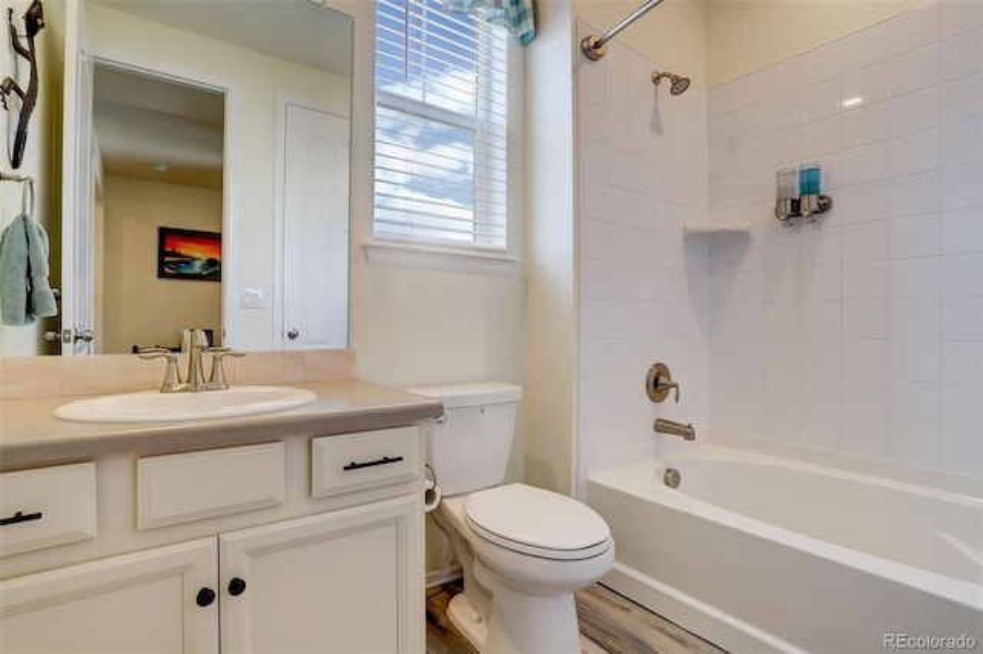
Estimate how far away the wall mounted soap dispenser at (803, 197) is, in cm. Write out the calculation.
Endpoints: (774, 201), (833, 201)
True size ≈ 24.0 cm
Apparent size = 833 - 774 = 59 px
Focal length ≈ 480 px
Distance = focal length × true size / apparent size = 480 × 24.0 / 59 = 195.3 cm
